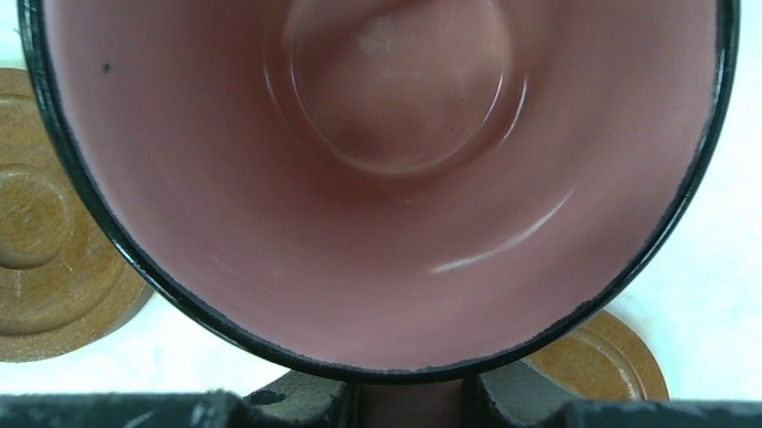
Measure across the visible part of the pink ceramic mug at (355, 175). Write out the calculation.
Physical size ≈ 9.5 cm
Opposite edges: (71, 175), (701, 175)
Apparent size = 701 - 71 = 630 px
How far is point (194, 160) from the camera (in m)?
0.087
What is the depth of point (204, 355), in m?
0.193
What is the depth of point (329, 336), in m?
0.079
